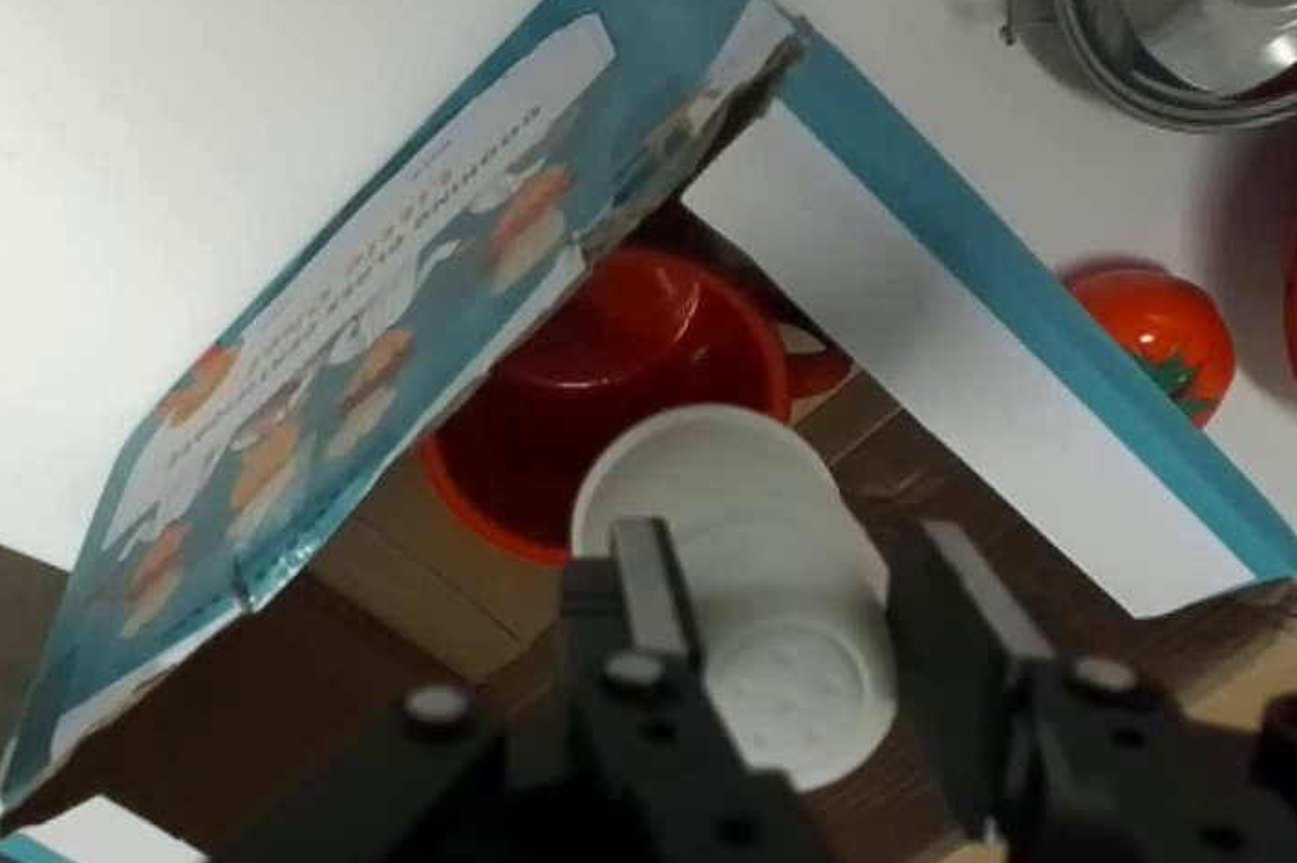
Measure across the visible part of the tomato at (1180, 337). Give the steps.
Actual size: about 4.8 cm
Endpoints: (1114, 268), (1228, 387)
Size in the image = sqrt((1228 - 1114)^2 + (387 - 268)^2) = 165 px
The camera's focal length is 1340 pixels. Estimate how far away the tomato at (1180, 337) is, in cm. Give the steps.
Distance = focal length * actual size / size in the image = 1340 * 4.8 / 165 = 39.0 cm
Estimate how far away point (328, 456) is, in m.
0.272
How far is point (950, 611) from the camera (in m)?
0.150
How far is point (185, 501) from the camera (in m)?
0.329
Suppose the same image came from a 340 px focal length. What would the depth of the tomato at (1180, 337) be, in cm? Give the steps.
Distance = focal length * actual size / size in the image = 340 * 4.8 / 165 = 9.9 cm
